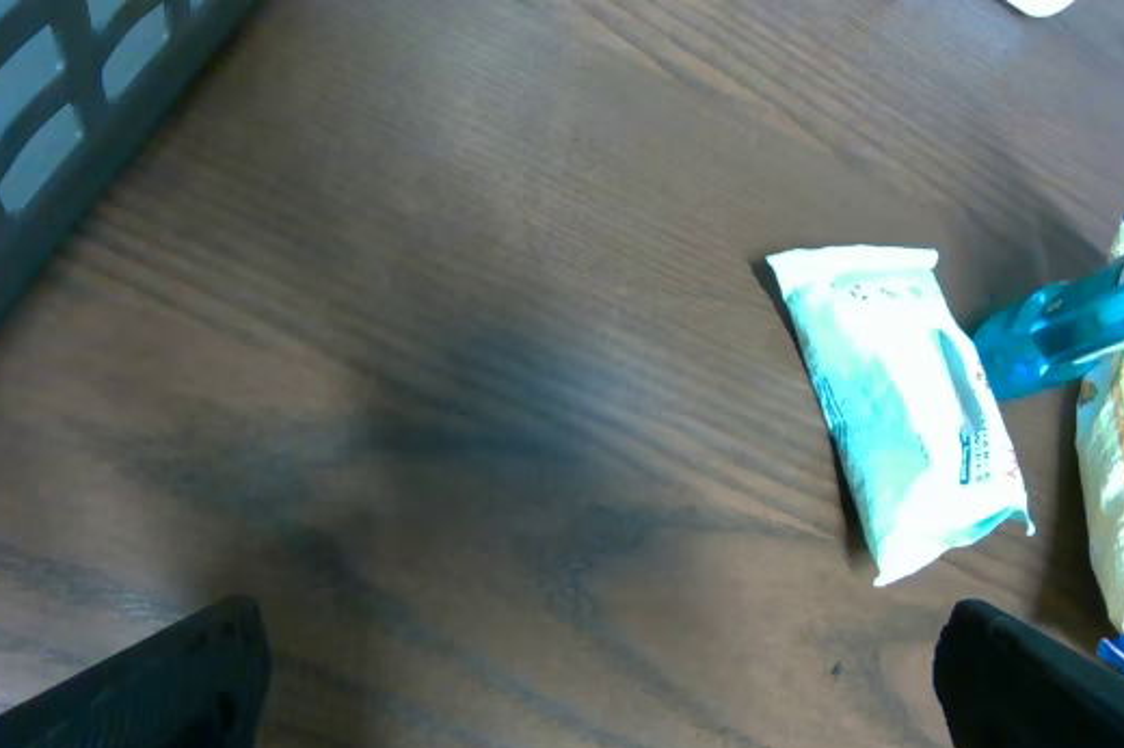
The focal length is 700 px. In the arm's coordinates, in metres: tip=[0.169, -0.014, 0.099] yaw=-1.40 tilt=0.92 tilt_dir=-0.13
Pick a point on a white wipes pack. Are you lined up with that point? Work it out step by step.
White wipes pack: pixel (898, 375)
Spot straight below the gripper: (445, 661)
Error right in the picture: about 0.139 m
Error up in the picture: about 0.095 m
Picture right, in the arm's axes = (cos(yaw), sin(yaw)) = (cos(-1.40), sin(-1.40)) = (0.170, -0.985)
Picture up, in the arm's axes = (-sin(yaw), cos(yaw)) = (0.985, 0.170)
Move = error right * picture right + error up * picture up = 0.139 * (0.170, -0.985) + 0.095 * (0.985, 0.170) = (0.117, -0.121) m
Goal = tip + move = (0.169, -0.014) + (0.117, -0.121) = (0.286, -0.135) m
Distance to move = sqrt(0.117^2 + (-0.121)^2) = 0.168 m
Lined up (within 0.02 m)? 0.168 >= 0.02, so no
